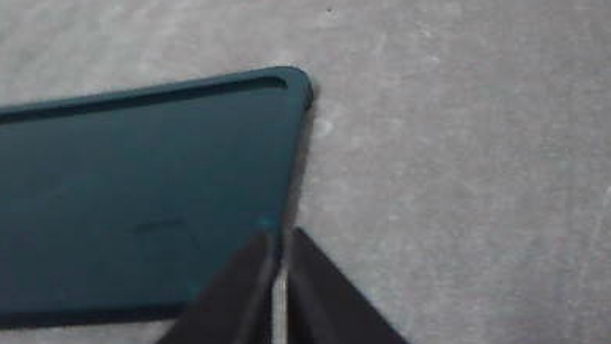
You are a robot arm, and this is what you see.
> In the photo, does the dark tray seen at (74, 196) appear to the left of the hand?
yes
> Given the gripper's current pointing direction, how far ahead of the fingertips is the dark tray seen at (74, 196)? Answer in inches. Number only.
8.3
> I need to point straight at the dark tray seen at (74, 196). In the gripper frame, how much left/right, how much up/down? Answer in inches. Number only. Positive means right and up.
-4.0, -4.4
